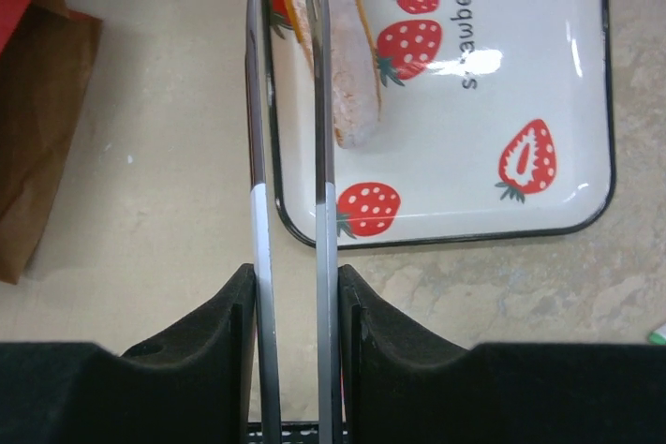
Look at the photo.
<question>Which side should the gripper move toward to increase its distance from the fake bread at (354, 85)?</question>
<answer>left</answer>
<question>Which way does the strawberry tray at (460, 233) have to go in the picture to reach the fake bread at (354, 85)? Up or down?</question>
<answer>up</answer>
<question>Which is it in the photo: is the strawberry tray at (460, 233) to the left or to the right of the fake bread at (354, 85)?</question>
<answer>right</answer>
<question>Would a 10 centimetres advance along the gripper axis move the fingertips beyond the level of the fake bread at (354, 85)?</question>
<answer>no</answer>
